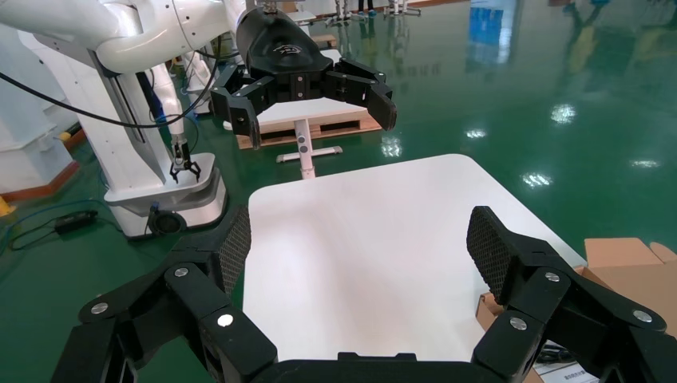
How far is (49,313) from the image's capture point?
150.6 centimetres

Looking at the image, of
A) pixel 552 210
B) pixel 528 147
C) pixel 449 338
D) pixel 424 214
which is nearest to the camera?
pixel 449 338

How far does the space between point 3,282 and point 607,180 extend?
3087 millimetres

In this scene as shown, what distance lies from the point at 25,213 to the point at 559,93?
3877 millimetres

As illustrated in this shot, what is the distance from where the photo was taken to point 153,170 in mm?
1441

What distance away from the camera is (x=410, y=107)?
2.769 metres

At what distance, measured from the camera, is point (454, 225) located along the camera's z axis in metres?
0.709

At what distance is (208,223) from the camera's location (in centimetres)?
178.8

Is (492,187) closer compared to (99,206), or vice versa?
(492,187)

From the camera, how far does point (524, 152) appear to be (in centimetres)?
210.4

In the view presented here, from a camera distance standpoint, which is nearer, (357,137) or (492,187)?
(492,187)

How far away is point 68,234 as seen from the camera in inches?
76.70

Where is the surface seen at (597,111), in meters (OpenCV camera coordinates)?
(1.848, -0.605, 2.482)

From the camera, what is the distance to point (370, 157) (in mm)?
2241

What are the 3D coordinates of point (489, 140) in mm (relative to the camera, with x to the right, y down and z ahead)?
(971, -361, 2264)

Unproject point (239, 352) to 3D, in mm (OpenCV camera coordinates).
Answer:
(-21, 33, 73)

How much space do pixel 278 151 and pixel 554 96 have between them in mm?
2195

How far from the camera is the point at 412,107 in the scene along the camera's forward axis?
2.767m

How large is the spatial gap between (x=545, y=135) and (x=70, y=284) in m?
2.809

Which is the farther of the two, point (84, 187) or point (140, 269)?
point (84, 187)

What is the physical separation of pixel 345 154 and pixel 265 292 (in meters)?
1.778

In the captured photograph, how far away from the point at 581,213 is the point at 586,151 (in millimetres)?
653

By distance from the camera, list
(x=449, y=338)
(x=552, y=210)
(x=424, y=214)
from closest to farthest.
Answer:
1. (x=449, y=338)
2. (x=424, y=214)
3. (x=552, y=210)
